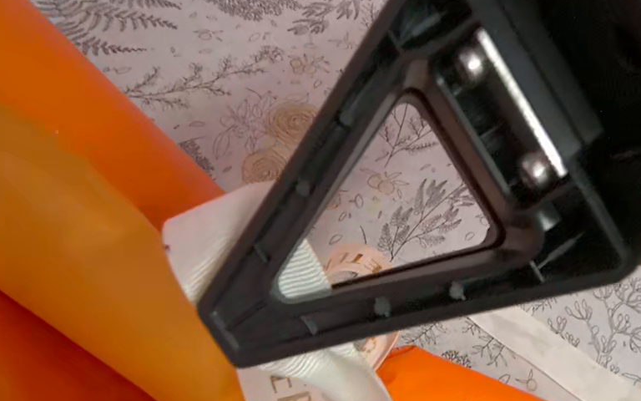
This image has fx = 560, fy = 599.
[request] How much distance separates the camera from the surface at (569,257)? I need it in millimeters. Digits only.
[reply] 95
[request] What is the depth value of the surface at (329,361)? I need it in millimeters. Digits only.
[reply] 131
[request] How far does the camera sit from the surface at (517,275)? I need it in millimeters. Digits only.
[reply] 102
